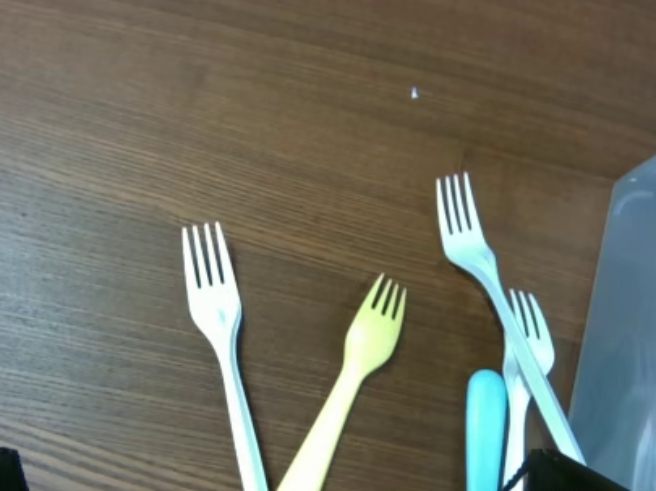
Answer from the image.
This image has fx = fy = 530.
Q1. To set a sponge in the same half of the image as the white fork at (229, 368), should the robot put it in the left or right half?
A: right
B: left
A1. B

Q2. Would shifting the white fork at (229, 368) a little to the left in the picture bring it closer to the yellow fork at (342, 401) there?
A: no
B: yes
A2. A

